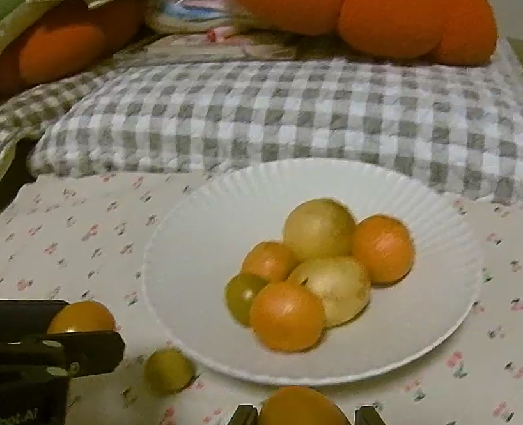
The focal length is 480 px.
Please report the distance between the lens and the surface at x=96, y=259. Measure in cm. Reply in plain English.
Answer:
Its depth is about 38.7 cm.
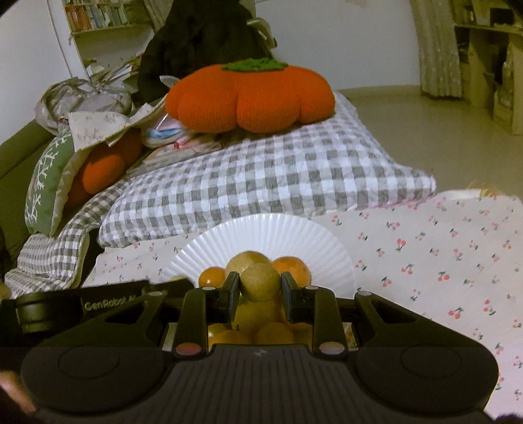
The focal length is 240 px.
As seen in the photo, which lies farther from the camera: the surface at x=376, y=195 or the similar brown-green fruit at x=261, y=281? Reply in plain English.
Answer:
That would be the surface at x=376, y=195.
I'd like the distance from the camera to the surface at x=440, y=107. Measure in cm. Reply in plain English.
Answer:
136.3 cm.
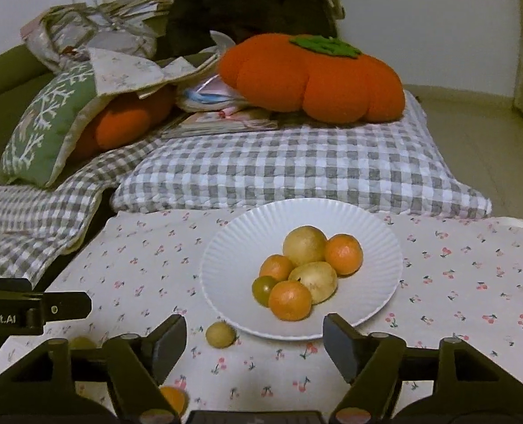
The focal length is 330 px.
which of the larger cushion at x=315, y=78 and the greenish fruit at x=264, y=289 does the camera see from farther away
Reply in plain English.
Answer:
The larger cushion is the farther one.
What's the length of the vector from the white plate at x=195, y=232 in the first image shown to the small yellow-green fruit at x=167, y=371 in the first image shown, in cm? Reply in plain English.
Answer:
My estimate is 10.8 cm.
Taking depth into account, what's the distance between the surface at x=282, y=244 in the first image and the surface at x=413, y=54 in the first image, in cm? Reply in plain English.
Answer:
Close to 31.3 cm.
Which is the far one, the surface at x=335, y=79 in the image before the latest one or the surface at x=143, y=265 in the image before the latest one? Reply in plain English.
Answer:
The surface at x=335, y=79 in the image before the latest one is the farther one.
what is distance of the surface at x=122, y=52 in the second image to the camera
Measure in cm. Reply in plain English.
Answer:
Roughly 141.0 cm from the viewpoint.
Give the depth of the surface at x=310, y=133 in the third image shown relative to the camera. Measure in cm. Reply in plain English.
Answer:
Around 55.3 cm.
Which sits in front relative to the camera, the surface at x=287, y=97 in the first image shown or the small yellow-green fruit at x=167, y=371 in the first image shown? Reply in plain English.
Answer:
I'd say the small yellow-green fruit at x=167, y=371 in the first image shown.
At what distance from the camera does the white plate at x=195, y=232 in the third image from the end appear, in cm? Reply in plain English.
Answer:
Looks like 33.7 cm.
